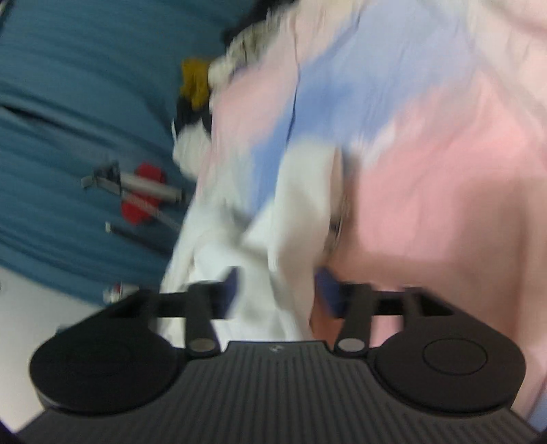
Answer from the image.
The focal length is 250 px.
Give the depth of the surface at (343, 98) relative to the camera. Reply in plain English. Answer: Approximately 0.321 m.
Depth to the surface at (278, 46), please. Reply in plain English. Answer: About 0.495 m.
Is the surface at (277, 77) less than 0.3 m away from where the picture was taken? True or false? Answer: False.
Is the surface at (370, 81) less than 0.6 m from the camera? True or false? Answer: True.
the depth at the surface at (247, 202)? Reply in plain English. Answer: 0.448 m, roughly.
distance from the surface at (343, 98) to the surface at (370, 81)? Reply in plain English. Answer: roughly 0.048 m
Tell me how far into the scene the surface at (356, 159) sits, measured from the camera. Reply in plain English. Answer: Roughly 0.278 m from the viewpoint.
